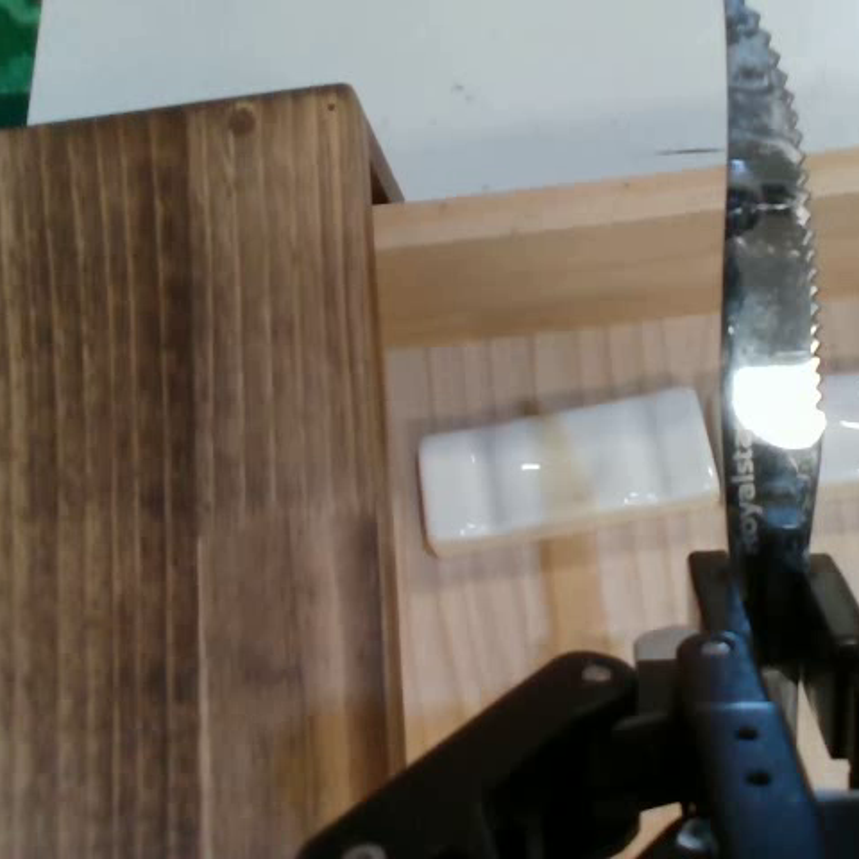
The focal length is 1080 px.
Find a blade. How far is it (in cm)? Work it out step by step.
Pixel: (772, 403)
Edges: (724, 332), (815, 330)
Span in pixels = √((815 − 724)² + (332 − 330)²) = 91 px
Real span ≈ 1.4 cm
Depth = focal length × real span ÷ span in pixels = 1080 × 1.4 ÷ 91 = 16.6 cm
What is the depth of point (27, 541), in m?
0.290
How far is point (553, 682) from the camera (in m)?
0.133
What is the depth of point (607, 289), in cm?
37.7
